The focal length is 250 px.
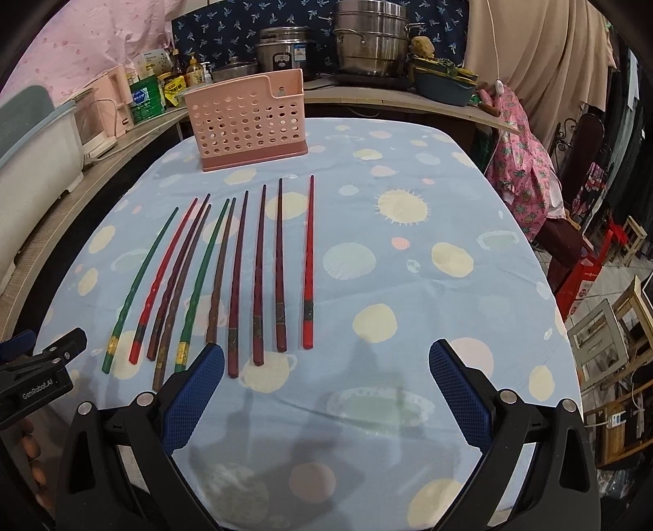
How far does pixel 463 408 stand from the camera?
0.240 feet

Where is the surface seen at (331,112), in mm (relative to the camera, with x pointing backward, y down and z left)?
(-644, -484, -10)

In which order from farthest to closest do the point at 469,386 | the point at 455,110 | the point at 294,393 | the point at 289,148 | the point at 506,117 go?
1. the point at 506,117
2. the point at 455,110
3. the point at 289,148
4. the point at 294,393
5. the point at 469,386

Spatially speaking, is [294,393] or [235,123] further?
[235,123]

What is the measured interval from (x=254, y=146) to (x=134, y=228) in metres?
0.227

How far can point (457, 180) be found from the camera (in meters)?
0.332

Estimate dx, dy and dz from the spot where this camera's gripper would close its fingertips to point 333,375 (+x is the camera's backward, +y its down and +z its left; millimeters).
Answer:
(-41, 35, -2)

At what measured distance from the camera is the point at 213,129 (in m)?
0.320

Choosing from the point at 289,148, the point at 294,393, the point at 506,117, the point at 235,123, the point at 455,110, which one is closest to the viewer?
the point at 294,393

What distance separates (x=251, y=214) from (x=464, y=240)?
24.7 cm

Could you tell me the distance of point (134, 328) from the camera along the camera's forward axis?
0.628ft

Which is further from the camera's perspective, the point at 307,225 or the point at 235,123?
the point at 235,123

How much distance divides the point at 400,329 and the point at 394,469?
10.7 centimetres

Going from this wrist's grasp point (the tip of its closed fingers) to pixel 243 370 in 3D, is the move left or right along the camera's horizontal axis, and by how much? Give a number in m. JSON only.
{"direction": "left", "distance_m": 0.065}

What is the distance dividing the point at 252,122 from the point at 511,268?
0.400 m

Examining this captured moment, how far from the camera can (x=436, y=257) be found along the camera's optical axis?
0.235 meters

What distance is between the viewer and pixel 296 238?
25.7 cm

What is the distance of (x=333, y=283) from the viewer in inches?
8.68

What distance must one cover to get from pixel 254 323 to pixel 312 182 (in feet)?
0.687

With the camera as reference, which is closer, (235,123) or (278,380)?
(278,380)

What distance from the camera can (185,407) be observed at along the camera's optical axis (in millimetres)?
69

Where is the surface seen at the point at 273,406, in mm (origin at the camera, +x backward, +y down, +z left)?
(-156, 91, 38)

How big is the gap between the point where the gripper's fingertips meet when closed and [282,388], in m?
0.065

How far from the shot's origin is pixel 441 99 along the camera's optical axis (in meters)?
0.629

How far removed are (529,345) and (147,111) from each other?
3.518 feet

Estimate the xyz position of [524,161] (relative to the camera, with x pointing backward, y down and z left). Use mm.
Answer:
(-655, -420, -728)

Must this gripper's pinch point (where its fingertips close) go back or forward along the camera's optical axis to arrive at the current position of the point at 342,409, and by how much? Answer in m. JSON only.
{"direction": "forward", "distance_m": 0.025}
